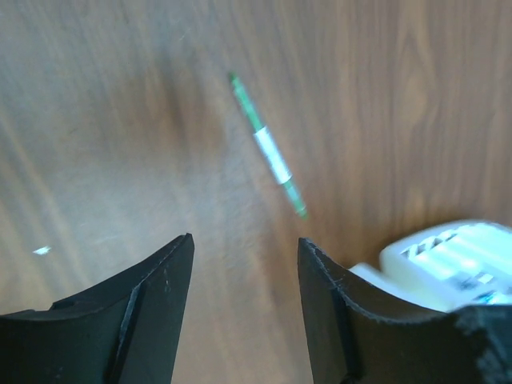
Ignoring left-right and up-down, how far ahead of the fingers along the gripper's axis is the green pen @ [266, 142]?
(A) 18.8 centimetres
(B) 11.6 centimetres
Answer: (B)
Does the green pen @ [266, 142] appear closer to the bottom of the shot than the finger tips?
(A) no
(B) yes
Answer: (A)
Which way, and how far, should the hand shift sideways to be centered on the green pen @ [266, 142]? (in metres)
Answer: 0.013 metres right
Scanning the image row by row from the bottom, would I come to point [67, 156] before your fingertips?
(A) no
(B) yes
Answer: (A)
